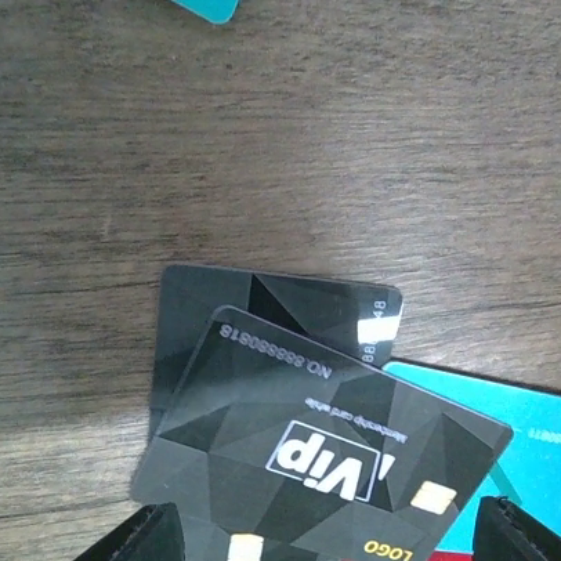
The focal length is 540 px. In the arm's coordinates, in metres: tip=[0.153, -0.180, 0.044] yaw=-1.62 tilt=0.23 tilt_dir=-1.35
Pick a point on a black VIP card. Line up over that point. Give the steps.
Black VIP card: at (290, 442)
Spot straight below the gripper: (292, 421)
Error right in the picture ≈ 0.000 m
Error up in the picture ≈ -0.006 m
Picture right, in the arm's axes = (cos(yaw), sin(yaw)) = (cos(-1.62), sin(-1.62)) = (-0.049, -0.999)
Picture up, in the arm's axes = (-sin(yaw), cos(yaw)) = (0.999, -0.049)
Move = error right × picture right + error up × picture up = 0.000 × (-0.049, -0.999) + (-0.006) × (0.999, -0.049) = (-0.006, 0.000) m
New position = tip + move = (0.153, -0.180) + (-0.006, 0.000) = (0.147, -0.180) m
Length of the move = √((-0.006)² + 0.000²) = 0.006 m
Lined up to begin with (within 0.02 m)? 0.006 < 0.02, so yes
